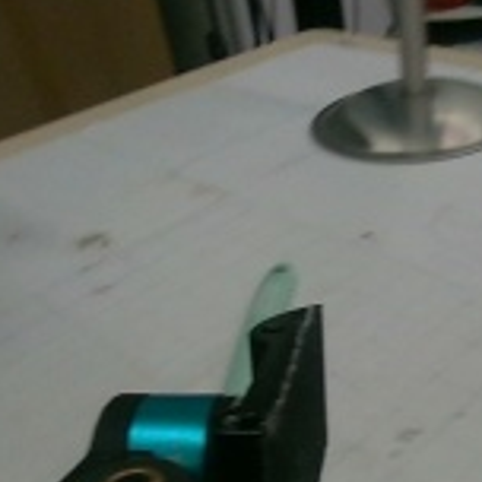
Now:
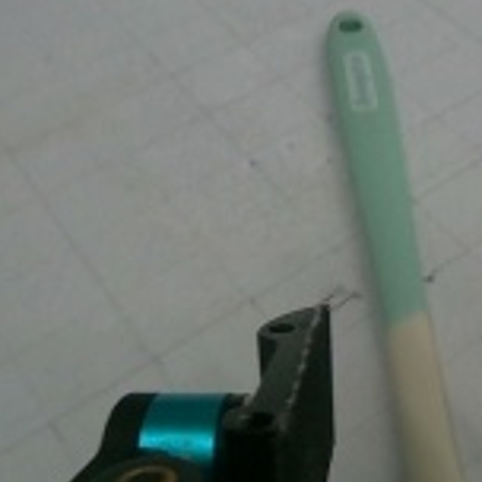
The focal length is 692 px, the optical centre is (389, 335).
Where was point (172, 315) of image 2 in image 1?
hidden
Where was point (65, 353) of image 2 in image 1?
out of view
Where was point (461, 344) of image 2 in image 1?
out of view
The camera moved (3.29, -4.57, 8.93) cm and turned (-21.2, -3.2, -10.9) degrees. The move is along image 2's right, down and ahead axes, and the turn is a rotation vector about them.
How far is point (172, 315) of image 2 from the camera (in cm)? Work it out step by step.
In image 1: hidden, so can't triangulate
Depth by eye: about 15.2 cm
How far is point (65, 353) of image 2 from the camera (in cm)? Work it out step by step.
In image 1: out of view, so can't triangulate
Depth by eye: about 14.7 cm
